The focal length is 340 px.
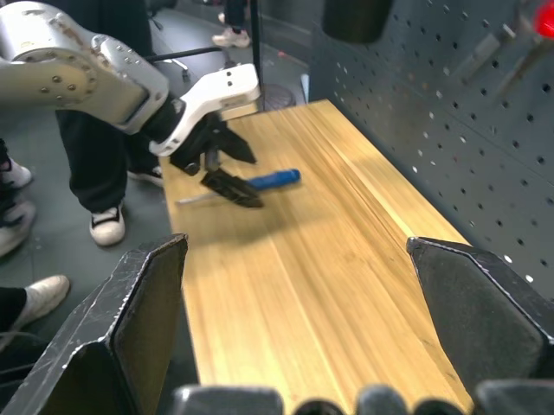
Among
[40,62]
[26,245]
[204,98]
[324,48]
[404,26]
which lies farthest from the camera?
[26,245]

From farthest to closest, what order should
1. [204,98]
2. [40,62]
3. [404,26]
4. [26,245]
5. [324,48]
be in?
[26,245] → [324,48] → [404,26] → [204,98] → [40,62]

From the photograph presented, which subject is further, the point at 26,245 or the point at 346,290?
the point at 26,245

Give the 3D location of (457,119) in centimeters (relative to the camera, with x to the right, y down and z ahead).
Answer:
(19.2, -9.1, 35.2)

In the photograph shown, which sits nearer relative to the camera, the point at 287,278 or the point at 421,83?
the point at 287,278

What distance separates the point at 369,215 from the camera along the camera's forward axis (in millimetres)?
377

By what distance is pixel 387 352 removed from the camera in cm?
27.0

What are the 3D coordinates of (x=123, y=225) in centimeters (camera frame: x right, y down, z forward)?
(-51.2, 6.3, 115.6)

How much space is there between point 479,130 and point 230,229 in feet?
0.881

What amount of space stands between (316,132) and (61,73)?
1.102 feet

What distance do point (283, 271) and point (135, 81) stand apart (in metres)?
0.216

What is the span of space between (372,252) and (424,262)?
253 mm

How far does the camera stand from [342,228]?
0.364m

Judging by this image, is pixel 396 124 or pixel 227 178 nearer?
pixel 227 178

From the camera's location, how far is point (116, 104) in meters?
0.289

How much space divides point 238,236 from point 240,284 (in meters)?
0.059

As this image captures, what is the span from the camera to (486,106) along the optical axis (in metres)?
0.313

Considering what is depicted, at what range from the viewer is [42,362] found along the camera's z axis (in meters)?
0.056

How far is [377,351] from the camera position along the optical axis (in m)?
0.269

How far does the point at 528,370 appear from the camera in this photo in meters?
0.060

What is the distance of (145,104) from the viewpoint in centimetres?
30.3

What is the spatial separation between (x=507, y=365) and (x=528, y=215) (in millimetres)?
302

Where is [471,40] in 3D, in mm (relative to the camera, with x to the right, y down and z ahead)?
(182, -153, 310)
